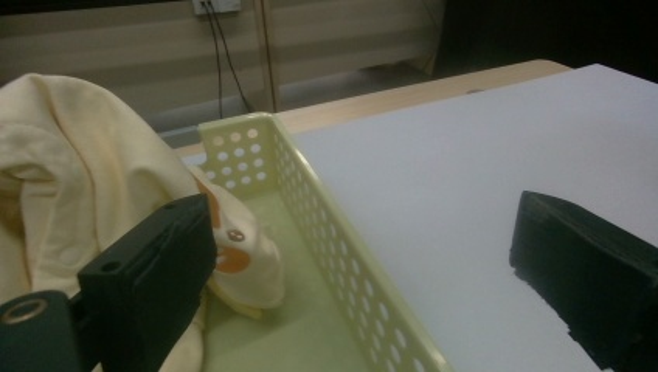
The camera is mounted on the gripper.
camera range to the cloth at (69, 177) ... 6.2 in
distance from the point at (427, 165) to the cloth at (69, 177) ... 12.6 in
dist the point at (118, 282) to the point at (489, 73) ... 27.5 in
